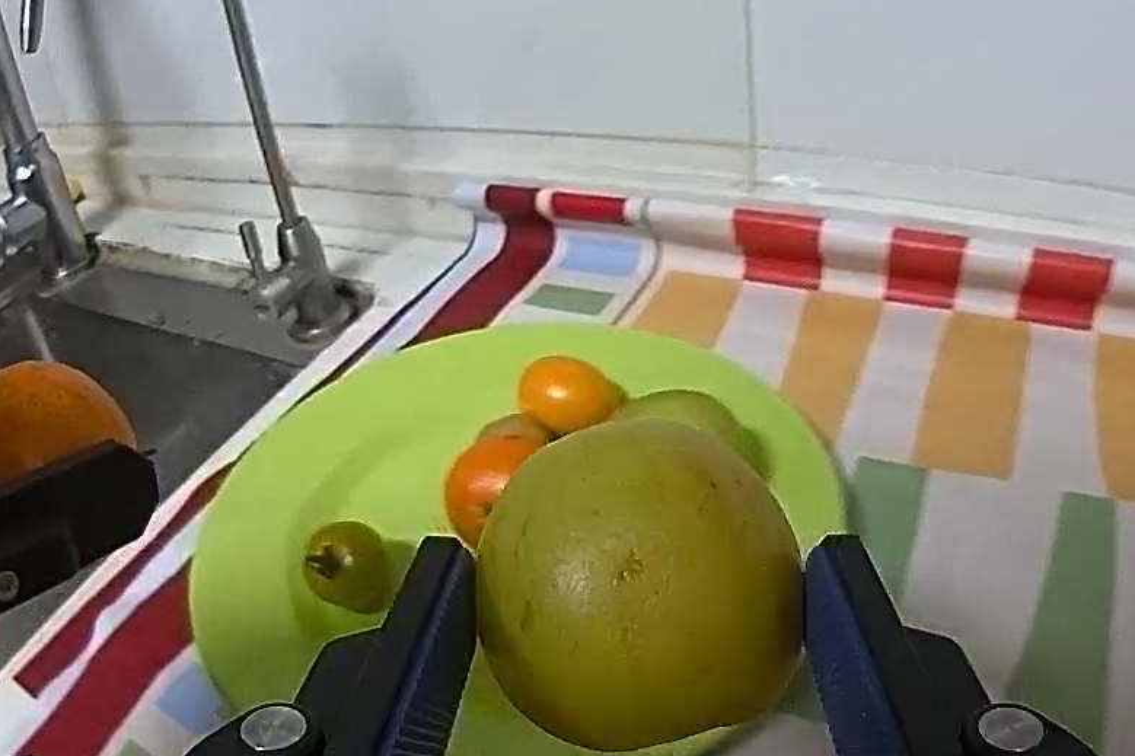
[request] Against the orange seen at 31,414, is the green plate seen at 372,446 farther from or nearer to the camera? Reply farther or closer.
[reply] farther
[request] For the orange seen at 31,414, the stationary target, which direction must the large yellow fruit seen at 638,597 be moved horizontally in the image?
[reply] left
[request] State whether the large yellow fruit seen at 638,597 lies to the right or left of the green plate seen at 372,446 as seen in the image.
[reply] right
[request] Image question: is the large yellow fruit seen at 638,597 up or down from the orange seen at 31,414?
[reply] down
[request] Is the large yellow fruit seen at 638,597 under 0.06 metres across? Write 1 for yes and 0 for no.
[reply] 1
